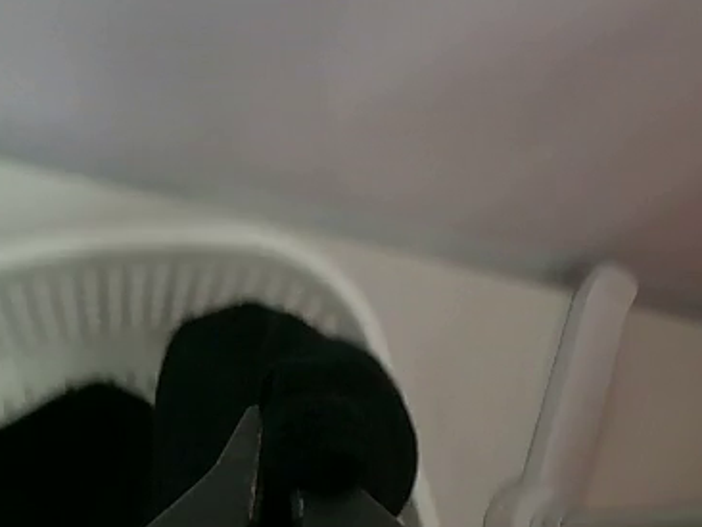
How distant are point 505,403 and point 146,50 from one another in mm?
292

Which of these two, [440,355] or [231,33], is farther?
[440,355]

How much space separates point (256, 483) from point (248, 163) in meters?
0.361

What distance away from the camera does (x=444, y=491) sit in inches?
16.99

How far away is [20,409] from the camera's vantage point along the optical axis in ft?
1.212

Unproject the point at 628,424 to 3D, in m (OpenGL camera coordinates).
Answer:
(0.178, -0.104, -0.490)

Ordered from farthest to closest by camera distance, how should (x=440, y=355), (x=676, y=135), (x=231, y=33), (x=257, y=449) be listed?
(x=440, y=355), (x=676, y=135), (x=231, y=33), (x=257, y=449)

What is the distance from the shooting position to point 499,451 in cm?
45.5

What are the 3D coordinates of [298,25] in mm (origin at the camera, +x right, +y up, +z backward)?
(-25, 108, -353)

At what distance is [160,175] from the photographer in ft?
1.499

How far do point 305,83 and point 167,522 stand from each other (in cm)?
32.3

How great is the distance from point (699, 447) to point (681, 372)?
0.169ft

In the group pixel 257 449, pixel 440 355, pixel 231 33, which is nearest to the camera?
pixel 257 449

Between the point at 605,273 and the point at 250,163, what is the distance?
244 mm

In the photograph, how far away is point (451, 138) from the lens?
41.8cm

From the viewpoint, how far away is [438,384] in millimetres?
462

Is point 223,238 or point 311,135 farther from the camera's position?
point 311,135

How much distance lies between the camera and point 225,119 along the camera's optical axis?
1.351 feet

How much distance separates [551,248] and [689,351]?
0.126m

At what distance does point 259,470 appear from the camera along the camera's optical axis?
10.5cm

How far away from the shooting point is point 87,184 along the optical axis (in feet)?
1.458

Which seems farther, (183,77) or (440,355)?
(440,355)

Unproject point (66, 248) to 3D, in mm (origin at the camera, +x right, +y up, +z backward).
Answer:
(-133, 7, -342)
